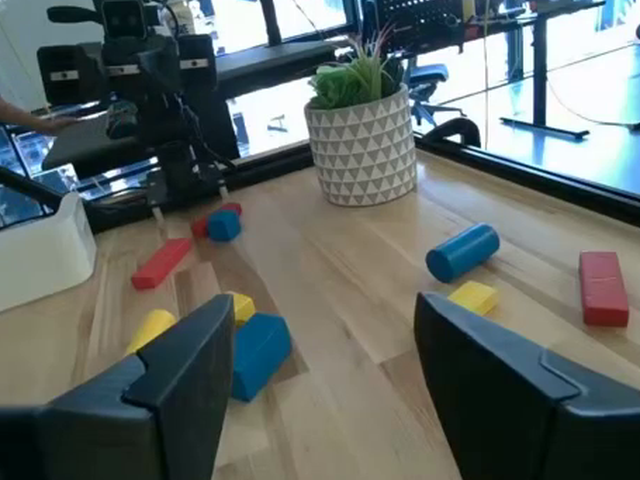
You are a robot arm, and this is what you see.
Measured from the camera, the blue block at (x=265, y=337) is 34 cm away.
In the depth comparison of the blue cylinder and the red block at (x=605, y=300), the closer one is the red block.
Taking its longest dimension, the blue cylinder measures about 7 cm.
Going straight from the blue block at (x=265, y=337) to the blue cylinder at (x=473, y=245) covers 20 cm.
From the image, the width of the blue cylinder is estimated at 3 cm.
